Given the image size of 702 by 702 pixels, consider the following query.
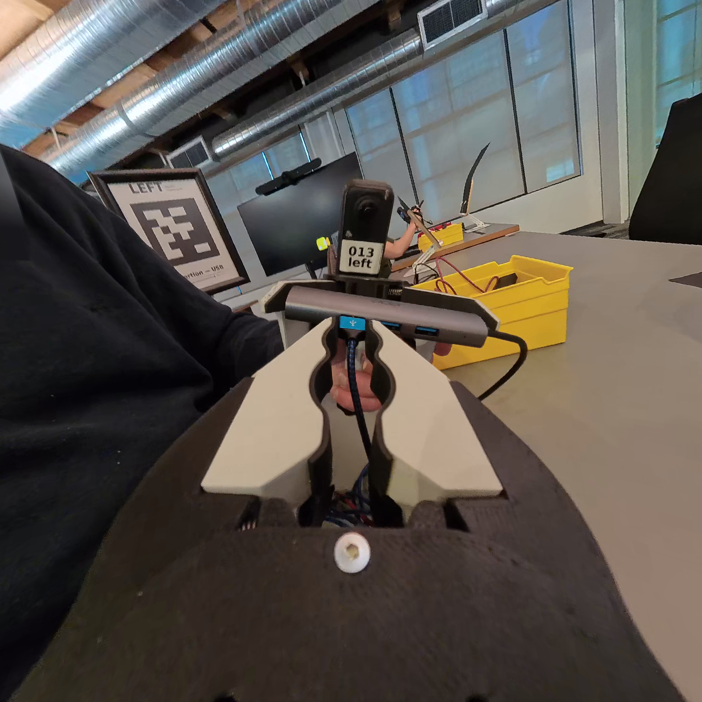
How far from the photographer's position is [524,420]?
0.297 meters

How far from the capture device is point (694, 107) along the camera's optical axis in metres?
0.911

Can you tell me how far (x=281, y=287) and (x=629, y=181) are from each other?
5.706 meters

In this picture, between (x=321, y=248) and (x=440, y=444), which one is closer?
(x=440, y=444)

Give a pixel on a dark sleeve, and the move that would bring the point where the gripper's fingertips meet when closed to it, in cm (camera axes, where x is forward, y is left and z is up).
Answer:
(95, 342), offset (12.9, 24.5, -0.7)

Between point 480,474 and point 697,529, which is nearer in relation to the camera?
point 480,474

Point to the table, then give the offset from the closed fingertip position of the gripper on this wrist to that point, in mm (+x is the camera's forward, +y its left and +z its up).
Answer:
[588, 418], offset (120, -220, -77)

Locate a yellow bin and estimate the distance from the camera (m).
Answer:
[512, 300], 0.385 m

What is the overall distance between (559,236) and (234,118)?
5107 mm

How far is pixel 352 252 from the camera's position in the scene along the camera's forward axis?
278 millimetres

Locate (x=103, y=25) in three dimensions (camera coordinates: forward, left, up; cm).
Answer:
(211.9, 178.2, 234.5)

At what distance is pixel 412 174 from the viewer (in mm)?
4630

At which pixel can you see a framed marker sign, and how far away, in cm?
(171, 231), 72.5 cm

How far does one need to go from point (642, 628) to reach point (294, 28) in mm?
3884

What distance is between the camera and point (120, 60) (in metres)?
2.388

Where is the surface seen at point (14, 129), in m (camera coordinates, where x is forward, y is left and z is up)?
(2.680, 3.062, 2.018)

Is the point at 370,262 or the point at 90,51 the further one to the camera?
the point at 90,51

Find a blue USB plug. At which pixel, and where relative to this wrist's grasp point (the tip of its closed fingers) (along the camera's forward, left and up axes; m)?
(352, 323), offset (0.000, 0.000, 0.000)

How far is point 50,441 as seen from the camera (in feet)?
0.752

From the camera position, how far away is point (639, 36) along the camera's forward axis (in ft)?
11.079

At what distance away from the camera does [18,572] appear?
19.3cm

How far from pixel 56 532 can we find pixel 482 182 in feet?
18.149
